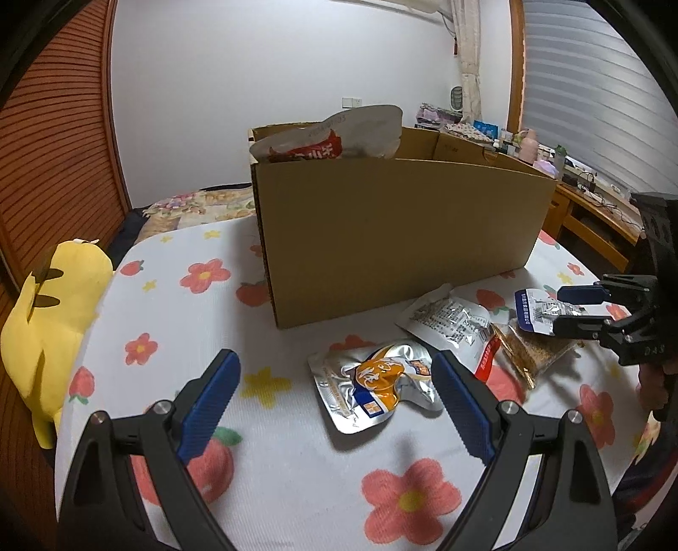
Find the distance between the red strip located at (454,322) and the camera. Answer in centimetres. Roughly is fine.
18cm
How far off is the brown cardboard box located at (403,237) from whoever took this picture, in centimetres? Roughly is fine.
17cm
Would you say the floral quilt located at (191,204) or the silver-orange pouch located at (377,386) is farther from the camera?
the floral quilt
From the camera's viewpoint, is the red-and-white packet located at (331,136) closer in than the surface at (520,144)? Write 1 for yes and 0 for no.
1
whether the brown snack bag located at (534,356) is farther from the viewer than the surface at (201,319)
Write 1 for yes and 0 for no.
0
